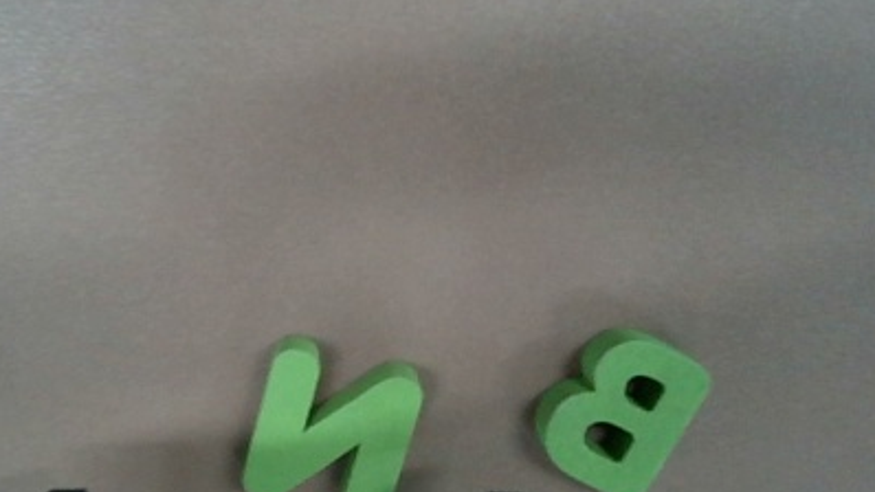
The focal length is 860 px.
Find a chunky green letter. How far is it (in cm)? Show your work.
Pixel: (363, 422)
Edges: (260, 412), (407, 451)
Span in pixels = sqrt((407 - 260)^2 + (451 - 412)^2) = 152 px
True span: about 3.0 cm
Distance from the camera = focal length * true span / span in pixels = 860 * 3.0 / 152 = 17.0 cm
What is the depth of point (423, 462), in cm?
17.6
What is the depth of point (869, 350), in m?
0.17
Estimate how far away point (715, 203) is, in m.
0.17
